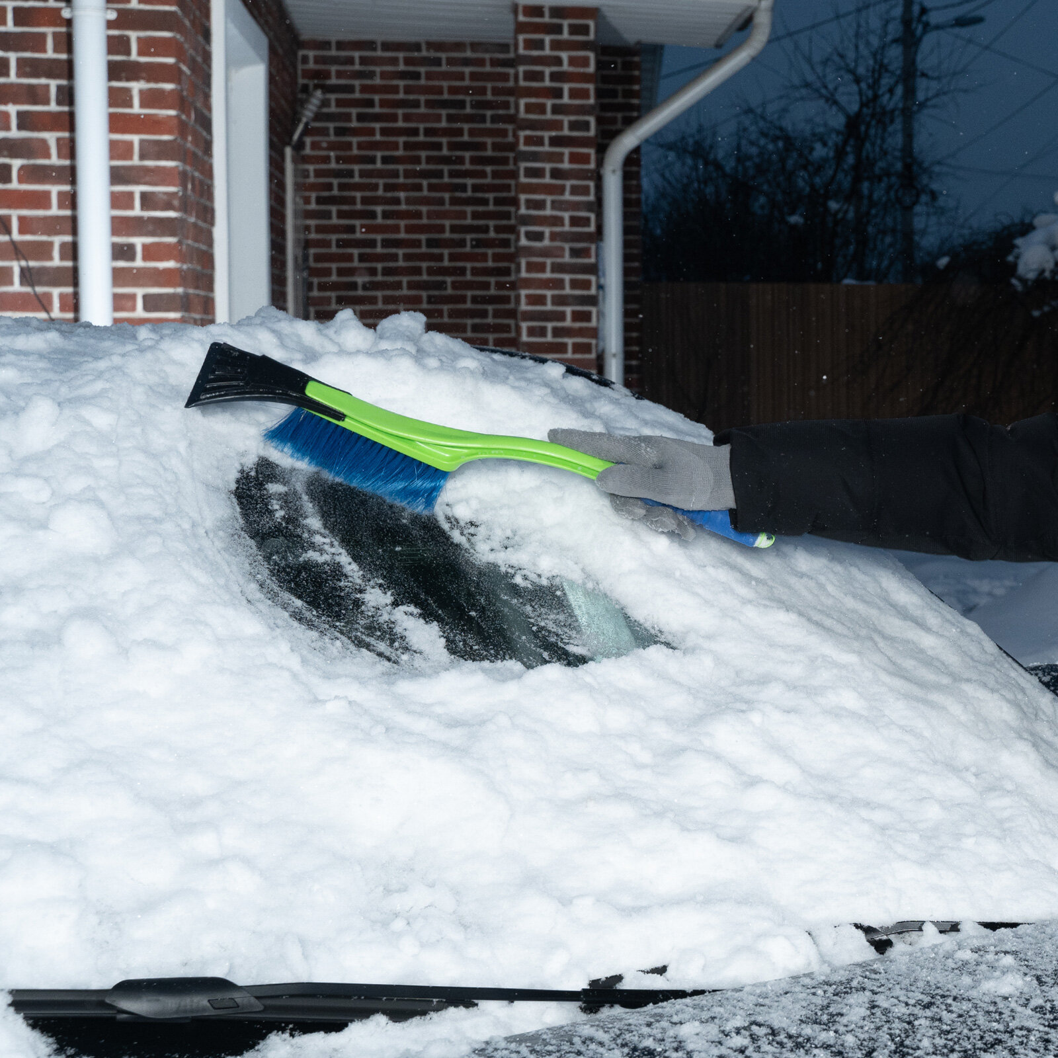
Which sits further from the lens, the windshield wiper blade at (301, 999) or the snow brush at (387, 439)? That would be the snow brush.
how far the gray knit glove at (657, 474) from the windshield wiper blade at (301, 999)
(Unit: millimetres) Roughly 642 millimetres.
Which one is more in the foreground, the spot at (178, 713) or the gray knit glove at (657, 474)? The closer one is the spot at (178, 713).
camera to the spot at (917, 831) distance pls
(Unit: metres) I'd estimate 1.28 metres.
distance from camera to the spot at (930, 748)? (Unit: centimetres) Around 137 centimetres.
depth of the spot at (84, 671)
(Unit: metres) Approximately 1.25 metres.
